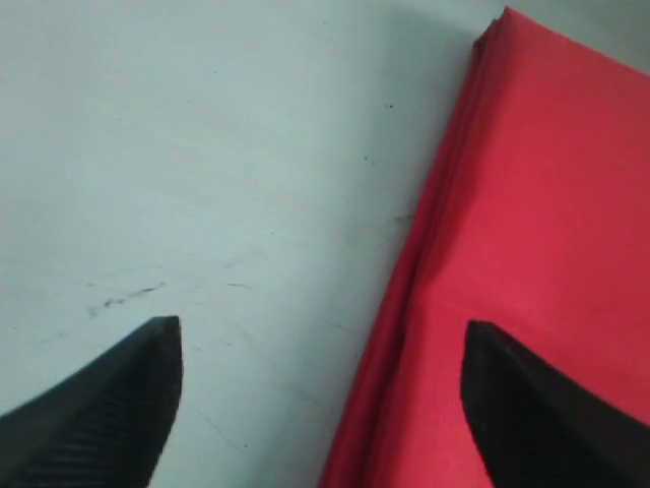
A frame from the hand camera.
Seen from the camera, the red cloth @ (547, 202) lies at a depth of 213 millimetres.
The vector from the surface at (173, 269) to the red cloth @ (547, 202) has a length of 158 millimetres.
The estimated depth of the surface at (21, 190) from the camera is 200 millimetres.
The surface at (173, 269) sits 201 millimetres from the camera.
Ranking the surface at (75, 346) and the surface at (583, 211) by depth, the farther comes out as the surface at (583, 211).
